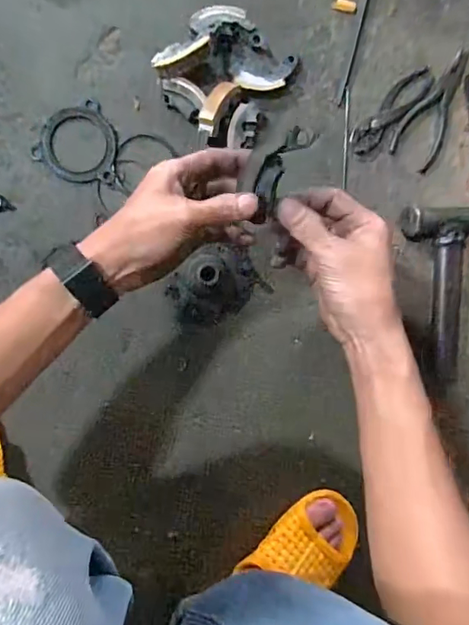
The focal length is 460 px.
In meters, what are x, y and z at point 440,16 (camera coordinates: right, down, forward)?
(0.234, -0.337, 0.528)

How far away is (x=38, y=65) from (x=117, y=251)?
278 millimetres

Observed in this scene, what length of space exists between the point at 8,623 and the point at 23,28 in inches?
19.92

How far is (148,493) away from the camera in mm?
498

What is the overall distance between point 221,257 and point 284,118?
164mm

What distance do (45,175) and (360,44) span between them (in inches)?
14.60

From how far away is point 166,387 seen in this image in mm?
504

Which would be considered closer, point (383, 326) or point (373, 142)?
point (383, 326)

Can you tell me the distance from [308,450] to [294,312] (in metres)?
0.163

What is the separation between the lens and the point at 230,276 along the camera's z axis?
498mm

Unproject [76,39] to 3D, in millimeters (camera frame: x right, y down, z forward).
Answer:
(-160, -277, 454)

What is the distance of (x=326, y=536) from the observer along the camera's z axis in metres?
0.526

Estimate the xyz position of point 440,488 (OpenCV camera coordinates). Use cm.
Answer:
(13.9, 11.9, 32.0)

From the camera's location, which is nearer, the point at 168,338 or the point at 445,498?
the point at 445,498

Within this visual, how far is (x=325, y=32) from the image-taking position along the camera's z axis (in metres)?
0.503

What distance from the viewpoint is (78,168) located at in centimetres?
45.9

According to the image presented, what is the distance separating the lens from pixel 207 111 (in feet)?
1.460

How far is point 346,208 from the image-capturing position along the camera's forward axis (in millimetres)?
339

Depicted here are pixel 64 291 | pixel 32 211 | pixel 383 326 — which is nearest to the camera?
pixel 64 291

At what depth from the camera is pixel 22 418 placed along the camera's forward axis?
1.555ft

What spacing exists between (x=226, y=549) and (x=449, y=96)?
0.574 m

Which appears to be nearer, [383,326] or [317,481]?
[383,326]

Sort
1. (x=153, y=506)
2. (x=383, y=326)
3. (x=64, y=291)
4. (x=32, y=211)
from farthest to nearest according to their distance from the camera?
(x=153, y=506) > (x=32, y=211) > (x=383, y=326) > (x=64, y=291)
